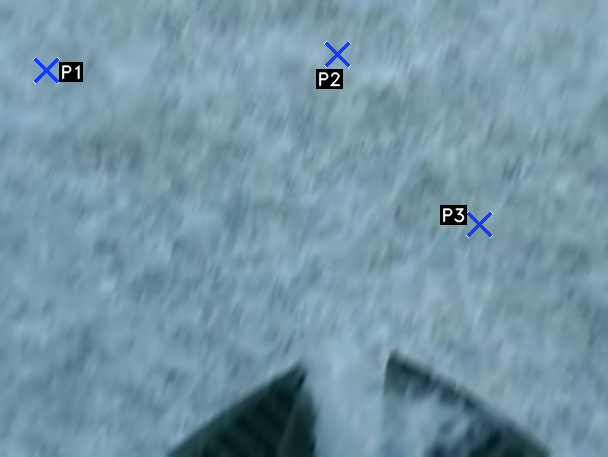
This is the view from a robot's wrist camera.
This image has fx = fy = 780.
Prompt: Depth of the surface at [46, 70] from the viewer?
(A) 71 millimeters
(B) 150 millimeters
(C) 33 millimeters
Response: (B)

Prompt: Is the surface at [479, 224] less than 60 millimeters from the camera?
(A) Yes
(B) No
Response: (B)

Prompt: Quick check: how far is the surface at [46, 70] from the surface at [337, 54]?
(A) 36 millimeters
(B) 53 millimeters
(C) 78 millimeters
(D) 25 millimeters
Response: (B)

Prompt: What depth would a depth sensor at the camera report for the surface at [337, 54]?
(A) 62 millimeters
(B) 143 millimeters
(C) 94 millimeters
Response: (B)

